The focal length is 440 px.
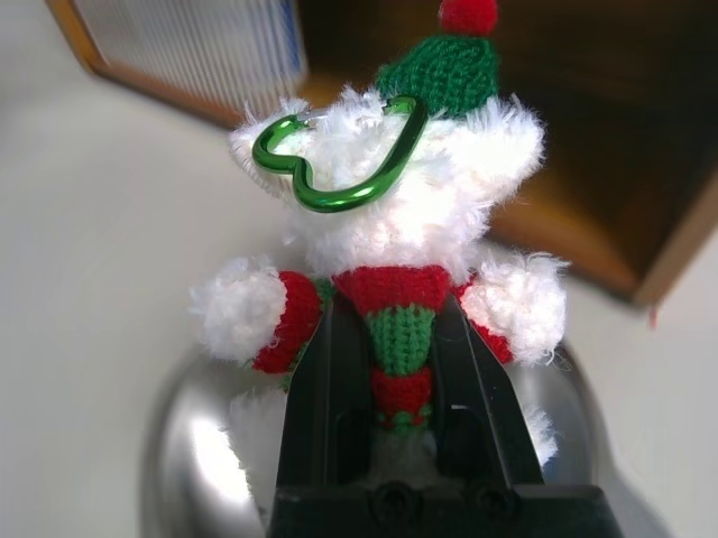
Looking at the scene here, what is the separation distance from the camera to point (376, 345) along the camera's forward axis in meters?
0.077

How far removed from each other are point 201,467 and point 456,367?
14.0cm

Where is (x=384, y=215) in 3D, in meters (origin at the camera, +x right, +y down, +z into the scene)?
(0.006, -0.010, 0.082)

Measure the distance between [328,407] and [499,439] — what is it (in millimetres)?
26

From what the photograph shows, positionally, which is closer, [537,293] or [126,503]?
[537,293]

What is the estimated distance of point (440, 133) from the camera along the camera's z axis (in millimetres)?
90

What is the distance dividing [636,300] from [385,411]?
17.2cm

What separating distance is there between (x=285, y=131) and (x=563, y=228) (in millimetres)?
171

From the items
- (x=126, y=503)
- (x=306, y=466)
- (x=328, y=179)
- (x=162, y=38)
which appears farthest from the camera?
(x=162, y=38)

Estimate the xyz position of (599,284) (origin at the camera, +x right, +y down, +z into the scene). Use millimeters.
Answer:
(115, 7, 205)

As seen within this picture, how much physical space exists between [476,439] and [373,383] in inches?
0.74

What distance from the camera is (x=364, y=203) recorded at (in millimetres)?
77

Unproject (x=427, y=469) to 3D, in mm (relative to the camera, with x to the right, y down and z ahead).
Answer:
(13, 34, 74)

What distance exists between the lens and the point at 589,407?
165 millimetres

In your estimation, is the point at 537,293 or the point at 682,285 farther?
the point at 682,285

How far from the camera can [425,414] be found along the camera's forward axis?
0.075 m

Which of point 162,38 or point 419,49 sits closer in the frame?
point 419,49

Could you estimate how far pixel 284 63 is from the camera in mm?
285

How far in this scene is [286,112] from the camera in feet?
0.337

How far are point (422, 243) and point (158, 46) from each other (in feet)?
1.096

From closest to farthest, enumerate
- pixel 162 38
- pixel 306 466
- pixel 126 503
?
1. pixel 306 466
2. pixel 126 503
3. pixel 162 38

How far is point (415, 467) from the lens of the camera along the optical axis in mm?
74

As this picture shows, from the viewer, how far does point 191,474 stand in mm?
172
